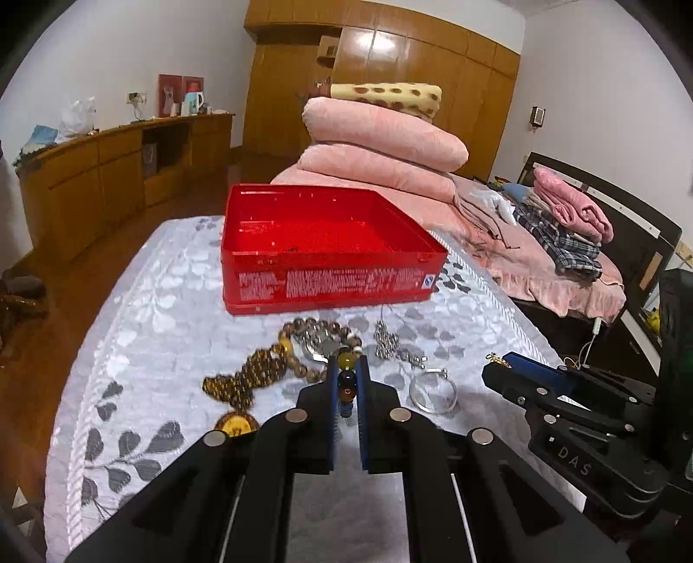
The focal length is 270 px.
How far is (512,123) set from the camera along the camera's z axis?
2366 millimetres

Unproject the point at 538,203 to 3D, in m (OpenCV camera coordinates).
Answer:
(0.922, -0.442, 0.980)

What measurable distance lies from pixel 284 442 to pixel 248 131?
4.240m

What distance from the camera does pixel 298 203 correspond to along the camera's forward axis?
41.7cm

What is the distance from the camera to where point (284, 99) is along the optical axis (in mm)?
2913

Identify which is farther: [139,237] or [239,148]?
[239,148]

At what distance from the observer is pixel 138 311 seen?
0.212m

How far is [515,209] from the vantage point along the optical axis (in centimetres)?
118.6

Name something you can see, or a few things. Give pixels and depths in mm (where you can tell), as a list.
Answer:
- multicoloured bead bracelet [347,380]
- silver watch [318,344]: 219 mm
- silver chain [386,342]
- silver ring [433,393]
- wooden cabinet [107,173]
- grey leaf-patterned cloth [163,311]: 222 mm

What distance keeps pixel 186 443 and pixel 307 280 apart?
173 mm

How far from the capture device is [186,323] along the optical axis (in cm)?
22.0

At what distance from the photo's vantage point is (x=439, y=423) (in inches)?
7.47

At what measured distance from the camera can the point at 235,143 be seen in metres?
3.125

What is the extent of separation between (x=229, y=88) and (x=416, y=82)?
2.336 m

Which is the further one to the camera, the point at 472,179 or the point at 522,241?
the point at 472,179

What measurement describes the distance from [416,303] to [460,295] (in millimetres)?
83

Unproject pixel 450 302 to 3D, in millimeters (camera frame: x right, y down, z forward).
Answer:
(136, 10, 332)

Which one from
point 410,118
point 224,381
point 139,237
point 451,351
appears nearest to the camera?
point 224,381
